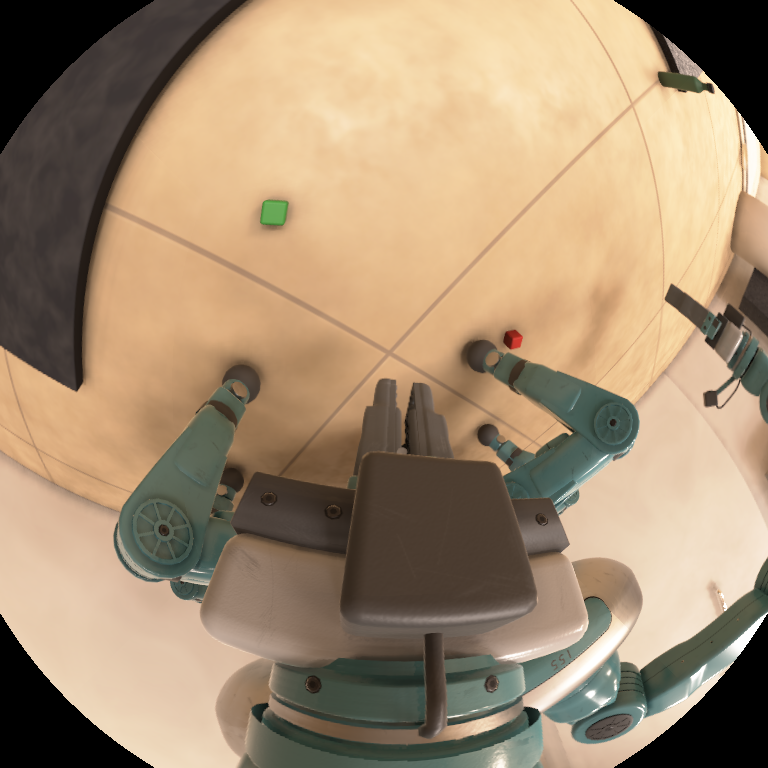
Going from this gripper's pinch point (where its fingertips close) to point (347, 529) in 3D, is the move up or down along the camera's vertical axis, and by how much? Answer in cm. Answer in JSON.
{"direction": "down", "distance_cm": 2.6}

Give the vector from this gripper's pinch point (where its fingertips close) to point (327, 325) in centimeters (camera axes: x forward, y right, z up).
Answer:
(13.5, -7.3, 7.5)

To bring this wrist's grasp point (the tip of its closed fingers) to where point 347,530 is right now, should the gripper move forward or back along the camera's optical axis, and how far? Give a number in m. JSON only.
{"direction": "back", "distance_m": 0.099}

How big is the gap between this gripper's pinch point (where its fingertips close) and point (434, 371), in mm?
240

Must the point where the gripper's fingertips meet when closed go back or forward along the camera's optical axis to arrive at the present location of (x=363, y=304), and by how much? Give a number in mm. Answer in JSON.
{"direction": "forward", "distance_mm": 129}

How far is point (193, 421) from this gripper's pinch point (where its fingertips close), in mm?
160

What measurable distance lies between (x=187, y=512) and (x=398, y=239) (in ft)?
0.96

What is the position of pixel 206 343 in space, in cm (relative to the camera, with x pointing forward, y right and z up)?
(25.9, -20.2, 4.6)

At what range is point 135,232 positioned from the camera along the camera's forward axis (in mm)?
151

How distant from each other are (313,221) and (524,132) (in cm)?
25.7

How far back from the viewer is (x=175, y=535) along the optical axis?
105mm

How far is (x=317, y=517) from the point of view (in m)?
0.06

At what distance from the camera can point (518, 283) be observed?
317mm

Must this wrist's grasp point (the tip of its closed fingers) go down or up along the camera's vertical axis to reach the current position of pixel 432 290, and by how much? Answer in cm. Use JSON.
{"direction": "up", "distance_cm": 11.8}

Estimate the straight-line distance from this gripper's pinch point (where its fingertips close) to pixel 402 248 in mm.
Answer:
178

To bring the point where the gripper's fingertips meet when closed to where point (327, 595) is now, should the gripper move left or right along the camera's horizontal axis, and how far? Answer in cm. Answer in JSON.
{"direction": "left", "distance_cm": 2.2}

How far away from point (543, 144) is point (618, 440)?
329 mm

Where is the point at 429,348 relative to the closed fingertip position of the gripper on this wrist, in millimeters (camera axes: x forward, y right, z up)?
(197, 51, 57)

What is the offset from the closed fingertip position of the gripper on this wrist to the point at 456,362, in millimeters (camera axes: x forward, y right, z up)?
(229, 97, 42)

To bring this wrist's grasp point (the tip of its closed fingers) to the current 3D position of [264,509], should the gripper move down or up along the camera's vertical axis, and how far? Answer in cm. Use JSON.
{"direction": "down", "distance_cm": 2.2}
